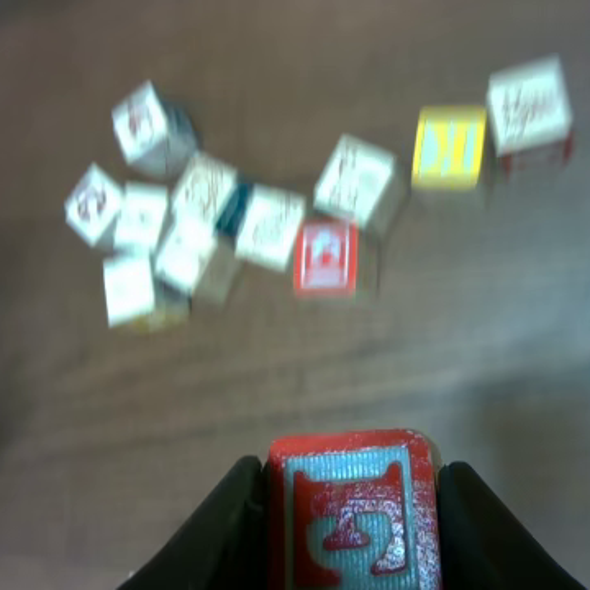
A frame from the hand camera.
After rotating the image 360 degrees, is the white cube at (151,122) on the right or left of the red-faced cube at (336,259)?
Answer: Left
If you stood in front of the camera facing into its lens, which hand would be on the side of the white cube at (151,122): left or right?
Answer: Right
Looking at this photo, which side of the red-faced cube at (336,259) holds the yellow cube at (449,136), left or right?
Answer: Right
